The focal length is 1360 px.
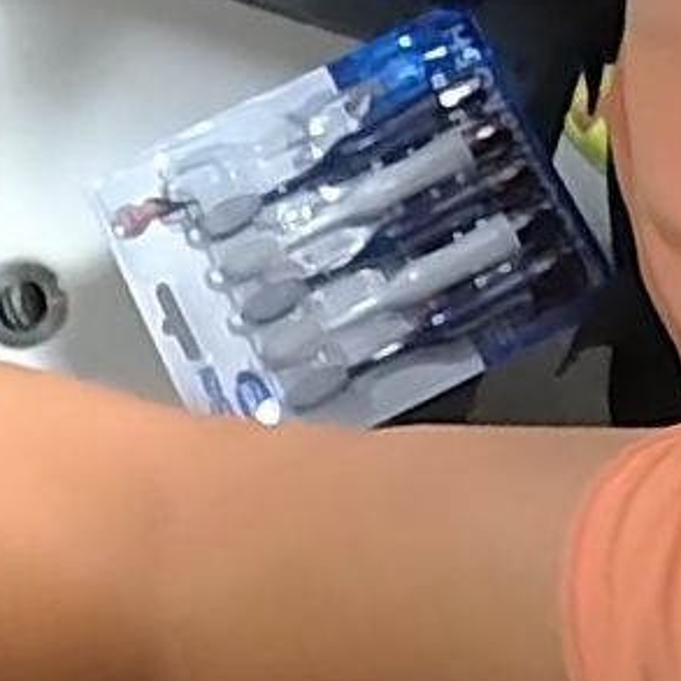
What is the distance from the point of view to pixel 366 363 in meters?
0.73

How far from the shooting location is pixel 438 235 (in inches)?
28.67

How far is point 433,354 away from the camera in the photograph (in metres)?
0.73

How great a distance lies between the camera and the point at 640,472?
0.27 m

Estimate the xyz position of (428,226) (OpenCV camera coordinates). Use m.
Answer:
(0.048, -0.062, 0.730)

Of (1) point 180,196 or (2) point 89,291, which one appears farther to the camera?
(2) point 89,291

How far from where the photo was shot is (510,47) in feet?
2.52

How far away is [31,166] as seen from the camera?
913mm

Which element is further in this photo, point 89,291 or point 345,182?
point 89,291

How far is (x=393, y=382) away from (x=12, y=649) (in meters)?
0.43

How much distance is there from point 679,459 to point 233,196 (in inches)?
19.70

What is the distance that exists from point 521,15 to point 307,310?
21.3 cm

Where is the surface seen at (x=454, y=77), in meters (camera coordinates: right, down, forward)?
(0.063, -0.146, 0.744)

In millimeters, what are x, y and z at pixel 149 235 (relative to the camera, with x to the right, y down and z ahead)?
(-105, -58, 749)

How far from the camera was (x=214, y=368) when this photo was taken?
736 mm

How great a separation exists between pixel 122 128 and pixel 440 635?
2.226 feet

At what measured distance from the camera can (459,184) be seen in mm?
730

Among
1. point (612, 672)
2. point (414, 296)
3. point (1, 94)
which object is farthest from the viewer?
point (1, 94)

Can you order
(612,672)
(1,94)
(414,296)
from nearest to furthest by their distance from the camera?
(612,672)
(414,296)
(1,94)

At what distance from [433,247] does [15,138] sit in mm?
333

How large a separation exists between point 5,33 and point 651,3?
60.5cm

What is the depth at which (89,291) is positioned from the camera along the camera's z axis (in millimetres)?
932

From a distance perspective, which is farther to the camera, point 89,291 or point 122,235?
point 89,291
